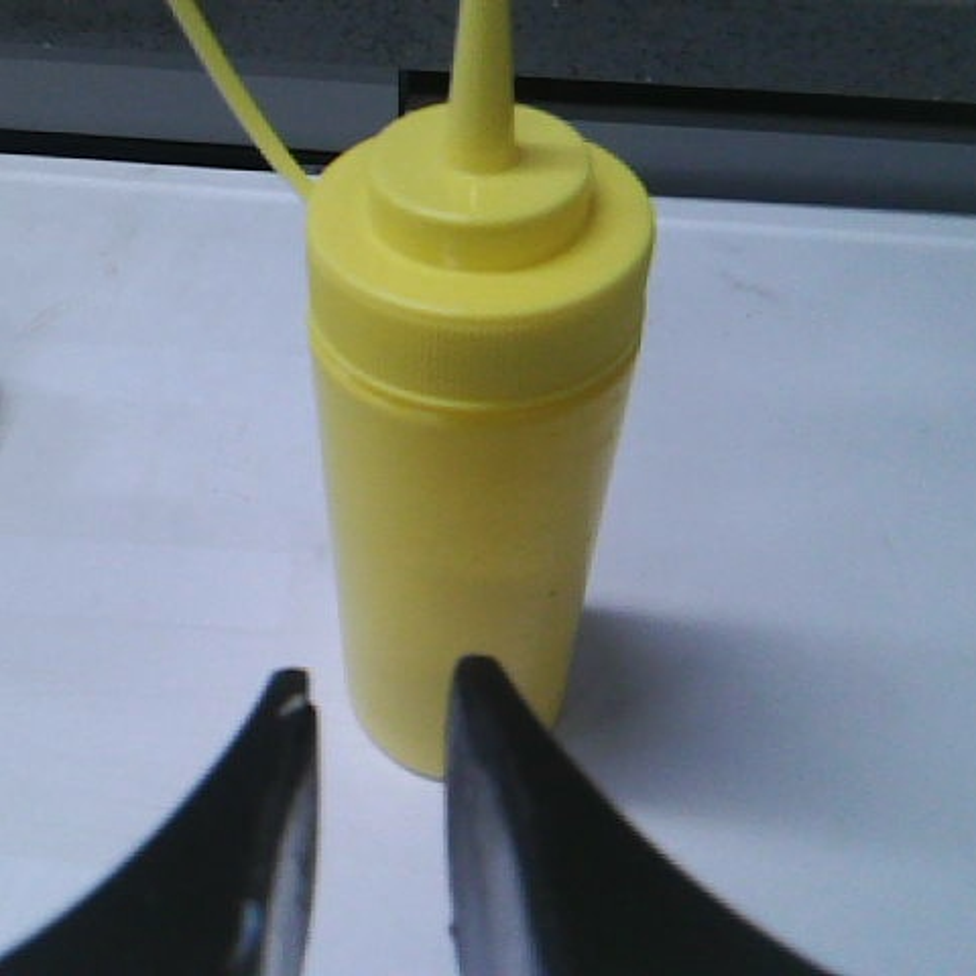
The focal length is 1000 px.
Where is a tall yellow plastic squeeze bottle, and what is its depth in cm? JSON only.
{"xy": [480, 238], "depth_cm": 15.5}
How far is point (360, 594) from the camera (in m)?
0.223
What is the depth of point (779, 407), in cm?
37.4
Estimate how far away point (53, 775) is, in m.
0.279
